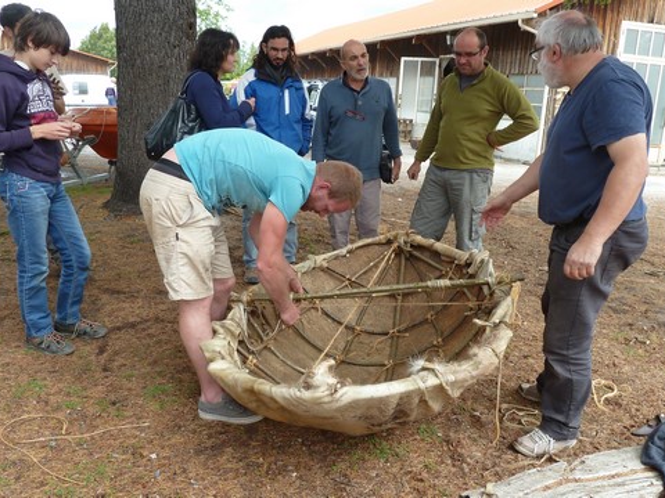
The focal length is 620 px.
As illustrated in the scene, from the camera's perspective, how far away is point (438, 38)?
52.0 ft

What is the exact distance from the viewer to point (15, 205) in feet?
10.2

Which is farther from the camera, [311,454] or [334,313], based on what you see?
[334,313]

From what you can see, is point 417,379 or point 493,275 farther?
point 493,275

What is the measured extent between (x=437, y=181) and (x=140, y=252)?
105 inches

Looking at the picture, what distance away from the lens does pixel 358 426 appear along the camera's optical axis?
7.66 ft

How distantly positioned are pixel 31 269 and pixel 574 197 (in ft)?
8.77

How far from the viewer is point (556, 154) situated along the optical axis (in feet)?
8.47

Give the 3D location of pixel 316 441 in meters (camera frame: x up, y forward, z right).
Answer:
(-0.87, 2.78, -0.07)

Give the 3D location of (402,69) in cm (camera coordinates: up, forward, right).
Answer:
(476, 1636, 186)

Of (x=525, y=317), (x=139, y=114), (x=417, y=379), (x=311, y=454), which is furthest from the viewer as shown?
(x=139, y=114)

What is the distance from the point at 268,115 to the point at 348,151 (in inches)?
25.0

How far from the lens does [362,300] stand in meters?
3.67

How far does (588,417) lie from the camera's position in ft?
10.1

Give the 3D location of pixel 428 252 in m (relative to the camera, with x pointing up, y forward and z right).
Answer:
(-0.02, 3.79, 0.59)

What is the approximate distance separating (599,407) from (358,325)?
4.42 ft

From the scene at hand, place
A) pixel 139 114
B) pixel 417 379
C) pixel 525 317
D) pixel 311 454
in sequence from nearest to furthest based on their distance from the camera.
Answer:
pixel 417 379, pixel 311 454, pixel 525 317, pixel 139 114

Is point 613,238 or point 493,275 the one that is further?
point 493,275

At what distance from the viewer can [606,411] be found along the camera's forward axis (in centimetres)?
315

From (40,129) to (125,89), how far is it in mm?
3412

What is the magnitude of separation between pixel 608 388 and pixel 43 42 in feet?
11.3

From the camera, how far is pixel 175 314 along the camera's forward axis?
13.4 ft

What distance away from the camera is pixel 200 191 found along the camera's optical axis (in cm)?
263
